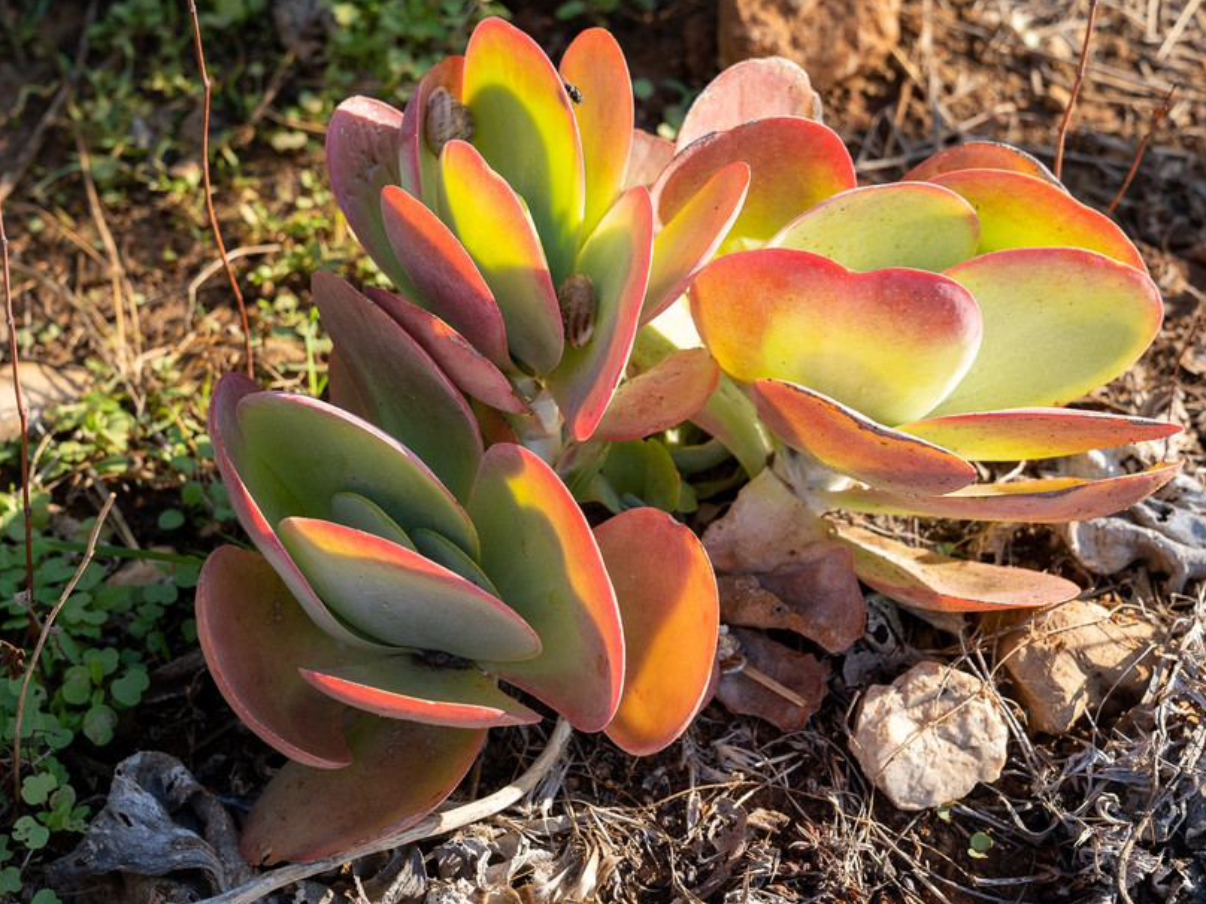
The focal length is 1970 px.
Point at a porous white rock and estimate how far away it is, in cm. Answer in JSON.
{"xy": [930, 736], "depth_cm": 77.8}
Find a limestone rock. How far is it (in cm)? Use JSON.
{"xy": [821, 3], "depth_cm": 105.6}
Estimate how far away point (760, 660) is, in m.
0.798
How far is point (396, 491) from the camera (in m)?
0.706
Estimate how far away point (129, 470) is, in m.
0.887
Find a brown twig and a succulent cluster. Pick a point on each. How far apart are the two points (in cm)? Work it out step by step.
Brown twig: pixel (11, 346), depth ~ 80.2 cm
Succulent cluster: pixel (624, 399), depth ~ 73.1 cm
Offset in the image plane ~ 25.1 cm
Depth offset = 80.2 - 73.1 = 7.1 cm
Straight-line distance = sqrt(offset in the image plane**2 + depth offset**2) = sqrt(25.1**2 + 7.1**2) = 26.1 cm
